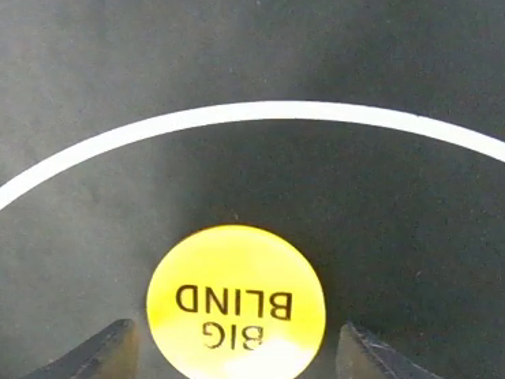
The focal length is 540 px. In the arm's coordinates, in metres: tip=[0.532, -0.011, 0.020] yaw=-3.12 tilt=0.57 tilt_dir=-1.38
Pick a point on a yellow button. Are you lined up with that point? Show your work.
Yellow button: at (238, 319)
Going straight down, the gripper lands at: (237, 334)
Offset right in the image ≈ 0.000 m
Offset up in the image ≈ 0.006 m
Image right, in the arm's axes = (cos(yaw), sin(yaw)) = (cos(-3.12), sin(-3.12)) = (-1.000, -0.022)
Image up, in the arm's axes = (-sin(yaw), cos(yaw)) = (0.022, -1.000)
Move = offset right × image right + offset up × image up = 0.000 × (-1.000, -0.022) + 0.006 × (0.022, -1.000) = (0.000, -0.006) m
Target = tip + move = (0.532, -0.011) + (0.000, -0.006) = (0.532, -0.017) m
Length of the move = √(0.000² + (-0.006)²) = 0.006 m
Lined up (within 0.02 m)? 0.006 < 0.02, so yes
